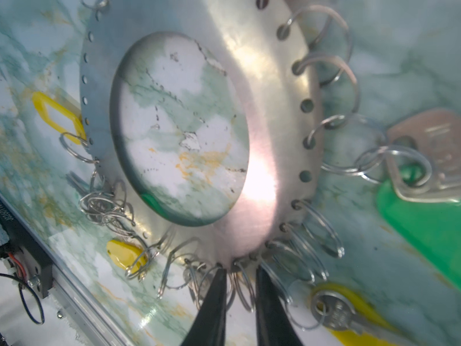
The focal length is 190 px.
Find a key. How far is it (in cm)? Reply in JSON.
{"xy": [452, 139], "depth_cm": 5.5}
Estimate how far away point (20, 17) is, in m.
0.13
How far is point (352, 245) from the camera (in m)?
0.07
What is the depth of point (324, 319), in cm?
8.6
